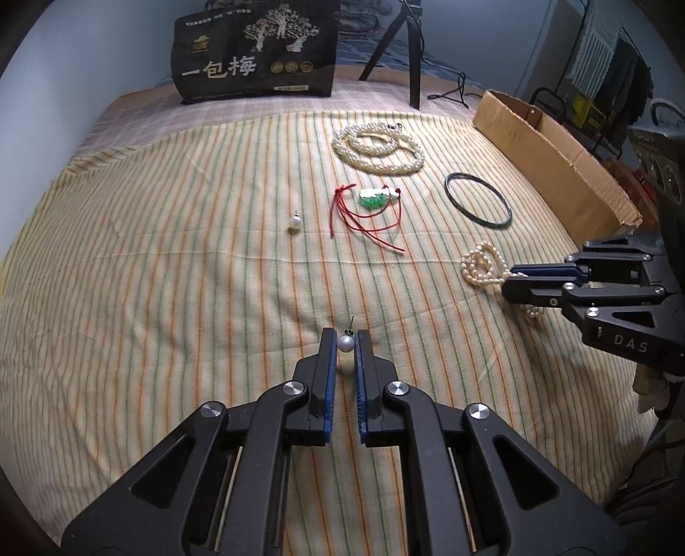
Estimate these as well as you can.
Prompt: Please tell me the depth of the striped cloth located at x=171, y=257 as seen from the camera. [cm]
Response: The striped cloth located at x=171, y=257 sits about 14.4 cm away.

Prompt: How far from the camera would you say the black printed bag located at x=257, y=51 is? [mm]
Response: Approximately 245 mm.

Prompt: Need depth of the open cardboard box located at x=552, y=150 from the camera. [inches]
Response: Close to 7.7 in.

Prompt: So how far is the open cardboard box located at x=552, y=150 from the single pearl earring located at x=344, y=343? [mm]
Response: About 288 mm, straight-line.

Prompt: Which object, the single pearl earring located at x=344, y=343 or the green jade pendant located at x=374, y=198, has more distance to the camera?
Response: It would be the green jade pendant.

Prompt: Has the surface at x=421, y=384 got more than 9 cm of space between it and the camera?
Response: yes

